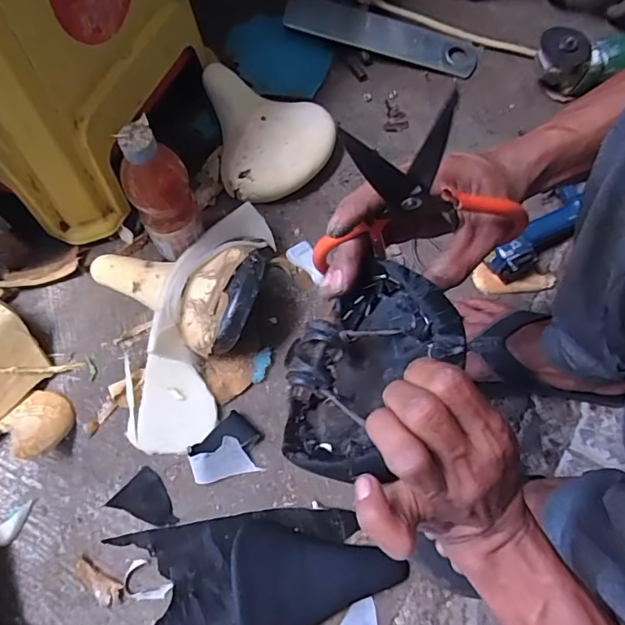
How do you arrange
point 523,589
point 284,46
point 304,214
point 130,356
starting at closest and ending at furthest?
point 523,589, point 130,356, point 304,214, point 284,46

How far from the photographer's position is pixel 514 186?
340mm

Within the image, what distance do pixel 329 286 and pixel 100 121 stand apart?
38.5cm

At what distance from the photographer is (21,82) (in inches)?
17.31

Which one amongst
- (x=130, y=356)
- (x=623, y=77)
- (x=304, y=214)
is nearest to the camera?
(x=623, y=77)

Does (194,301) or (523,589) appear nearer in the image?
(523,589)

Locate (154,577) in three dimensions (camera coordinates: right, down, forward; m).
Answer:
(-0.169, 0.282, 0.527)

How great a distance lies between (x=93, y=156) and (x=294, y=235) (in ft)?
0.89

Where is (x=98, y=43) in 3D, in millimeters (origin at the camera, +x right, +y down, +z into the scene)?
(-227, -285, 502)

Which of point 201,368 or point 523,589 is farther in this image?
point 201,368

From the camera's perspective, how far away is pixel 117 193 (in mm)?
626

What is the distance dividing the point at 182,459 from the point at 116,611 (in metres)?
0.16

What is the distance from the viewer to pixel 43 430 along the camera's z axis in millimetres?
542

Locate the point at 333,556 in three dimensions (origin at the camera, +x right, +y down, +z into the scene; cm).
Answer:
(2.1, 26.2, 54.6)

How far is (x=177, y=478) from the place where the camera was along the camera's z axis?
564 millimetres

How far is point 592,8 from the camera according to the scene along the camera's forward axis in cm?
86.8

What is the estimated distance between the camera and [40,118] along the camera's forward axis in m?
0.48

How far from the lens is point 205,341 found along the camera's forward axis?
54.5 cm

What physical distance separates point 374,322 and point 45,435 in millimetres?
410

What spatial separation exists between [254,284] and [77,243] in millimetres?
269

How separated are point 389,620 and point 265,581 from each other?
140mm

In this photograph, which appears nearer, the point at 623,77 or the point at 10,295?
the point at 623,77

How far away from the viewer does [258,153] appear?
2.162 feet
